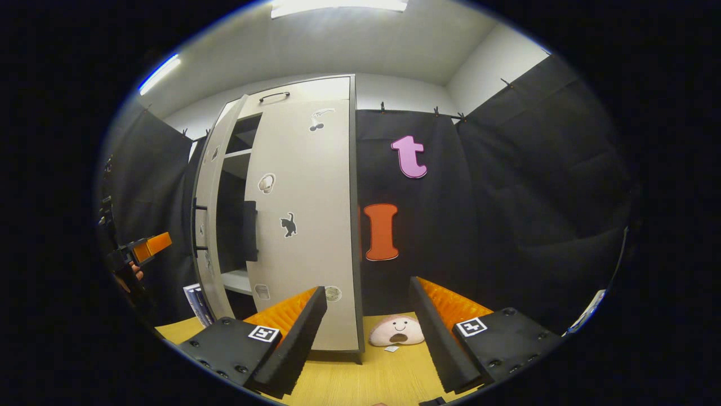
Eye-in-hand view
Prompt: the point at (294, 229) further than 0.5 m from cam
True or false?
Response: False.

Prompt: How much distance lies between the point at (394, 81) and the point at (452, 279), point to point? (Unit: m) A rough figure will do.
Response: 2.15 m.

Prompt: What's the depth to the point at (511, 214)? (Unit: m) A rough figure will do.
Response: 0.68 m.

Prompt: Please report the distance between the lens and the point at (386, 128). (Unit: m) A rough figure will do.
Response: 0.99 m.

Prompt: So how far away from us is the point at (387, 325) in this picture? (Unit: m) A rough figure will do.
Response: 0.57 m.

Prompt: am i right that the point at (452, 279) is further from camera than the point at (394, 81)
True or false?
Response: False.

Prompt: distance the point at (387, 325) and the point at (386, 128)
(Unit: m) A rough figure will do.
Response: 1.15 m.

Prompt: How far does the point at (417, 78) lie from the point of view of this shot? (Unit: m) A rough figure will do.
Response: 1.57 m.

